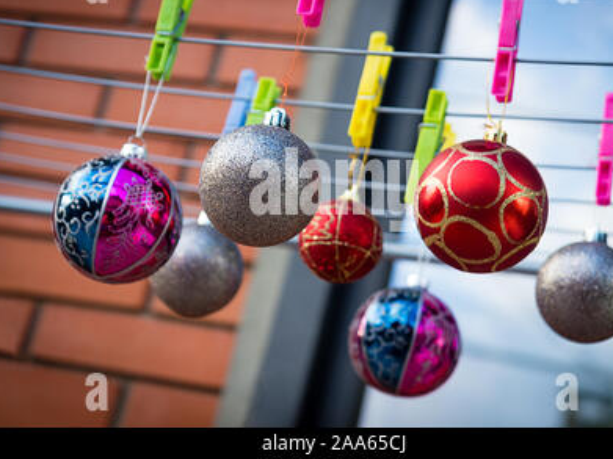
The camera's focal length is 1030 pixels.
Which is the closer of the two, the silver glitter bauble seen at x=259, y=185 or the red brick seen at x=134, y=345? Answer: the silver glitter bauble
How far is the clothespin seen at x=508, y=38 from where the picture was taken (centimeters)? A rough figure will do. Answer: roughly 54 cm
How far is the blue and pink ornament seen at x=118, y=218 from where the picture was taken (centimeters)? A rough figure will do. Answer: roughly 52 cm
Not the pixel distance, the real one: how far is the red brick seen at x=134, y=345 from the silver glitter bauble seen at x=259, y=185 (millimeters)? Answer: roughly 503 mm
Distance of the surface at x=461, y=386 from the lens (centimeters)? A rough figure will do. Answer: roughly 90 cm
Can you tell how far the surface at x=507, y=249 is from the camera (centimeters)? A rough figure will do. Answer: roughly 48 cm
